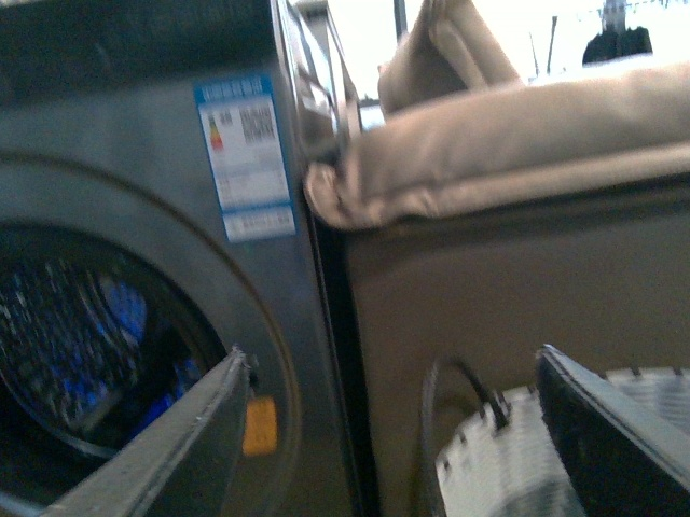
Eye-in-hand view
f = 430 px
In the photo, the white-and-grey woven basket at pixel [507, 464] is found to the right of the gripper.
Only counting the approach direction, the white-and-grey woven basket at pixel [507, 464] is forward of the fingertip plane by 19 cm.
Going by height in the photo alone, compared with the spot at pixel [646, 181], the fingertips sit lower.
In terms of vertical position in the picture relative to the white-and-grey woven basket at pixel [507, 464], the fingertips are further up.
